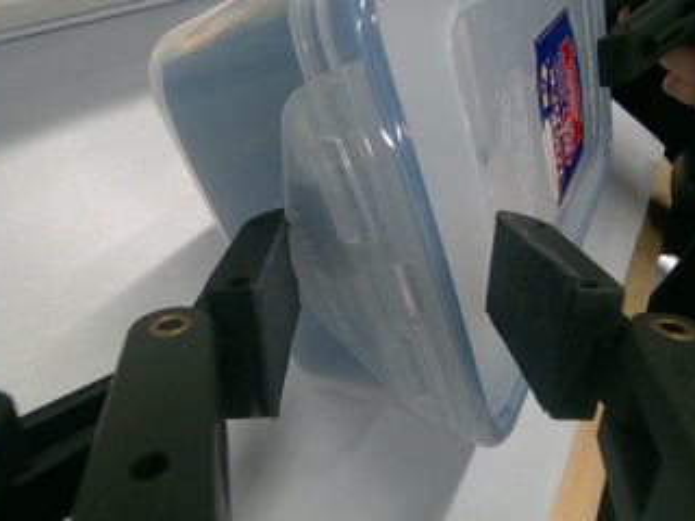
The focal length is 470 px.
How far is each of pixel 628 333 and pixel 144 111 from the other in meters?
0.190

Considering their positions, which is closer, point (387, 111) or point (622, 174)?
point (387, 111)

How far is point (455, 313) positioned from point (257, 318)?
1.77 inches

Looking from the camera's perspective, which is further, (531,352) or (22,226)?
(22,226)

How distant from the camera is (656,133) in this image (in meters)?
0.425

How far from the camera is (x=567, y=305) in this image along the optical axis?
7.7 cm

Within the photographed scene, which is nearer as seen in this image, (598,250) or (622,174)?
(598,250)

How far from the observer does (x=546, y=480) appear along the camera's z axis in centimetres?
17.7

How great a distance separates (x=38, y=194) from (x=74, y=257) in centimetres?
2.7

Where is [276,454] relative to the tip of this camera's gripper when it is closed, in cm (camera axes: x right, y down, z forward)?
(-3.5, 5.7, 3.2)

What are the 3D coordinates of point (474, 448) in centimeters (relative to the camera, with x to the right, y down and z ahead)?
(4.7, 6.9, 17.2)

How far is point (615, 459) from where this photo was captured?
0.070 metres

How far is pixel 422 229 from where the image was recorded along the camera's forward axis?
0.094 m

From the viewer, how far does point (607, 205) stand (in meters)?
0.308

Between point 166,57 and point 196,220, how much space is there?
0.251 feet

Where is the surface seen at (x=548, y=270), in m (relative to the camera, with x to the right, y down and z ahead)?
(0.037, 0.002, 0.084)

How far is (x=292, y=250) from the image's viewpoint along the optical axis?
116 millimetres

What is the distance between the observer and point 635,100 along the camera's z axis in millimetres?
432

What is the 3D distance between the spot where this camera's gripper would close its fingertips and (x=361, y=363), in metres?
0.039

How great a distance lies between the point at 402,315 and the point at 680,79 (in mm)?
253

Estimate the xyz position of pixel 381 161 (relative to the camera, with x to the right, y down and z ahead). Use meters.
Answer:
(0.006, -0.019, 0.089)

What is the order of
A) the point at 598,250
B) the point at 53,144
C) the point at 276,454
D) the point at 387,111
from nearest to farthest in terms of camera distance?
the point at 387,111 < the point at 276,454 < the point at 53,144 < the point at 598,250

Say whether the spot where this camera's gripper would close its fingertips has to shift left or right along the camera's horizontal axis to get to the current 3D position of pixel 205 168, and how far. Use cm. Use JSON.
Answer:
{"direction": "left", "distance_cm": 5.1}

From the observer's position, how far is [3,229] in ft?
0.482

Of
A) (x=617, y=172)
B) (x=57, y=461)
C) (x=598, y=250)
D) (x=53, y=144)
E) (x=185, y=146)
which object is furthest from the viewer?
(x=617, y=172)

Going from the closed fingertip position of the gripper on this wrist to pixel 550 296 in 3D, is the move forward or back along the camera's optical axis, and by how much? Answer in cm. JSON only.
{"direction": "back", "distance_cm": 2.8}

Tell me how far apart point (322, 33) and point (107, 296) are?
0.356ft
